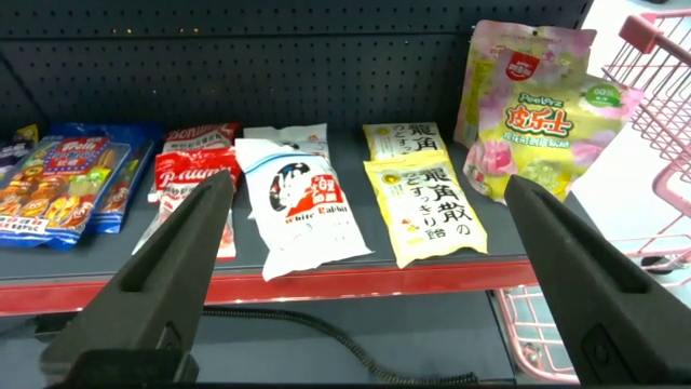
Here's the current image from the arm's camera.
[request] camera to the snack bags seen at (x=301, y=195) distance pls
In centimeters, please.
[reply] 40.0 cm
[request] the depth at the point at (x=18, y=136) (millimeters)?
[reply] 509 mm
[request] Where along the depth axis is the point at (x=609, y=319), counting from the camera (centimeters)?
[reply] 7.8 cm
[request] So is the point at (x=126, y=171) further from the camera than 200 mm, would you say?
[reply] Yes
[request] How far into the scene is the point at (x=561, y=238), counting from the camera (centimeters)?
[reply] 9.8 cm
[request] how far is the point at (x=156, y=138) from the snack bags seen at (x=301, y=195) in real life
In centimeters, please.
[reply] 26.8 cm
